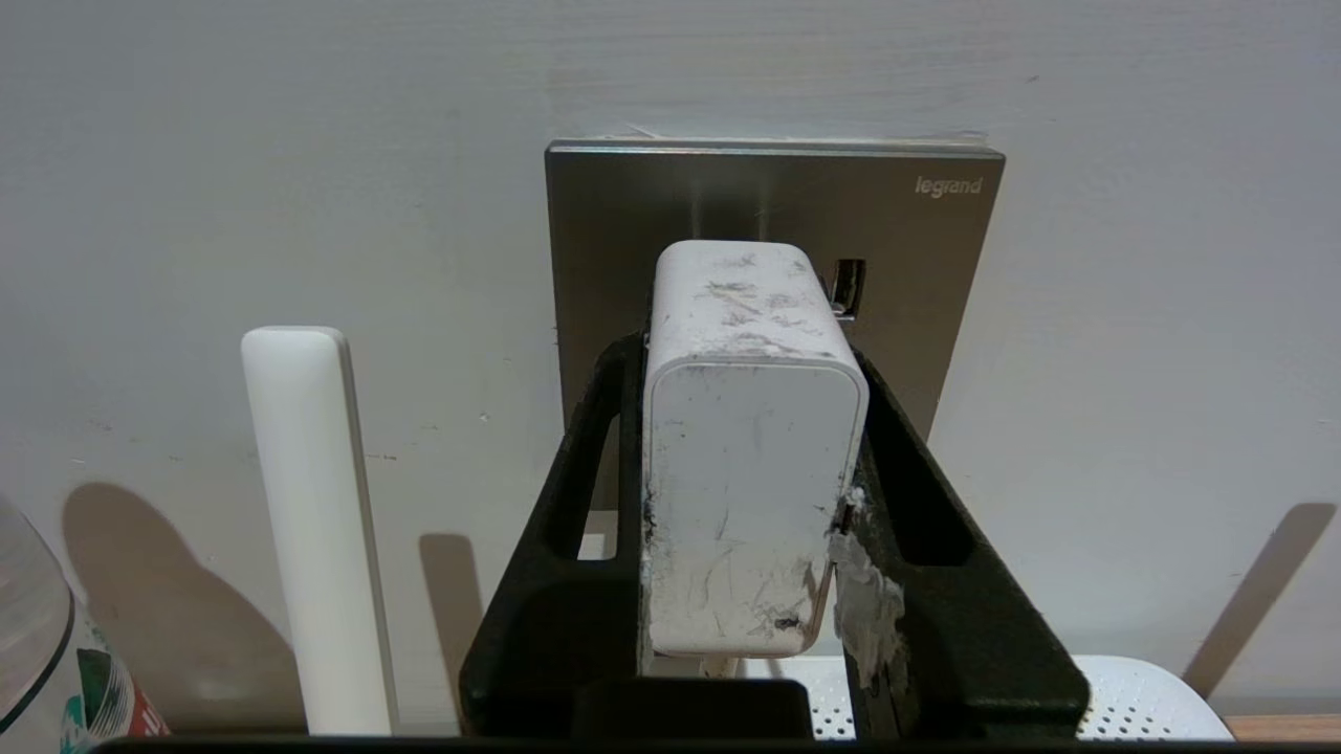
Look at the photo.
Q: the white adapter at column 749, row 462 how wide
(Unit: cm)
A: Looks like 3.0 cm.
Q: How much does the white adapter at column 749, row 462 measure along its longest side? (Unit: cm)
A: 7.0 cm end to end.
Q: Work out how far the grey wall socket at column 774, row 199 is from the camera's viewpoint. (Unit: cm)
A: Somewhere near 13.4 cm.
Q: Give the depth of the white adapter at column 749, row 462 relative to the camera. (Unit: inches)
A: The camera is 3.7 in from the white adapter at column 749, row 462.
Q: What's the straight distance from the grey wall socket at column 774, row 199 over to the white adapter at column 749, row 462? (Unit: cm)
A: Best guess: 6.2 cm.
